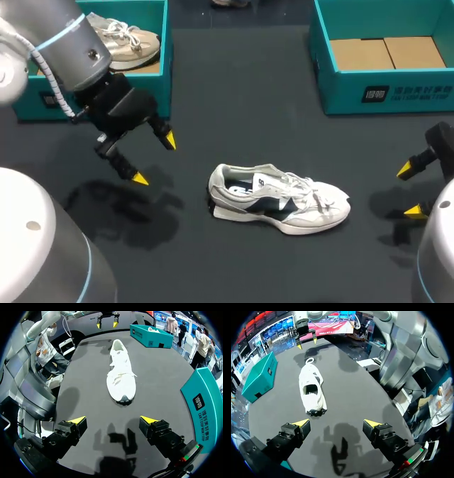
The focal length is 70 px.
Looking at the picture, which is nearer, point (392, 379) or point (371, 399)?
point (371, 399)

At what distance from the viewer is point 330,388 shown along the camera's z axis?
0.361 m

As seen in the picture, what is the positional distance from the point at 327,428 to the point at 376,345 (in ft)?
4.135

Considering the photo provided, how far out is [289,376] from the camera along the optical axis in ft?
1.307

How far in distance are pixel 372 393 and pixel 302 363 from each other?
513 mm

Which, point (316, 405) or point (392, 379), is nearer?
point (316, 405)

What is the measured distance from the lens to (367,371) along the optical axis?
2.568 feet

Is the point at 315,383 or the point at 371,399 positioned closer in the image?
the point at 315,383

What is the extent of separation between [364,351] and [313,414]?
268.4 centimetres

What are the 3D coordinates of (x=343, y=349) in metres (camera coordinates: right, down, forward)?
(0.141, -1.461, 2.113)

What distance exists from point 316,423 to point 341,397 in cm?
15.5

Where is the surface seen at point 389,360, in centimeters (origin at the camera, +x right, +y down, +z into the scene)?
(45.1, -30.1, 50.4)

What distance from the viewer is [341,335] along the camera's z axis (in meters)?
3.132

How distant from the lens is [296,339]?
11.98 inches

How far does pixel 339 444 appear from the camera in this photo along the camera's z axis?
229mm

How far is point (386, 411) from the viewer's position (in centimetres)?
30.6

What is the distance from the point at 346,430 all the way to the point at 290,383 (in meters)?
0.388

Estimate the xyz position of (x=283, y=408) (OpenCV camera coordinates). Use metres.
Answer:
(-0.279, 0.072, 0.286)

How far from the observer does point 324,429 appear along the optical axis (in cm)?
26.0

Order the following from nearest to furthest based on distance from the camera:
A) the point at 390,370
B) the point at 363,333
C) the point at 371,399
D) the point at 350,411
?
the point at 350,411 < the point at 371,399 < the point at 390,370 < the point at 363,333

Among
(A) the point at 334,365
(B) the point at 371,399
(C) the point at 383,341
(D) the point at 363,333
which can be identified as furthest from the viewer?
(D) the point at 363,333

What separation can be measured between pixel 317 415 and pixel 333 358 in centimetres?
41.3

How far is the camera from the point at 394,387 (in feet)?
1.994
